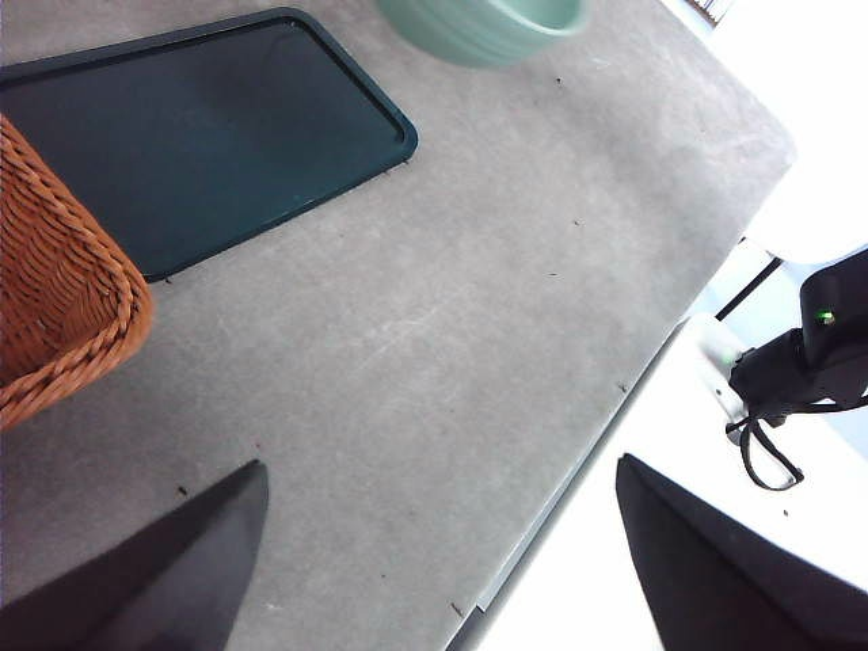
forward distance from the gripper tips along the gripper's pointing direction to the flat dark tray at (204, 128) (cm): 33.2
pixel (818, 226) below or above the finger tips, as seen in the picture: above
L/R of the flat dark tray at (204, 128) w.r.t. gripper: left
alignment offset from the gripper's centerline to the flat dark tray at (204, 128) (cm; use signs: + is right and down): (-16.3, -5.0)
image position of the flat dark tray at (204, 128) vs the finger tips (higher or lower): higher
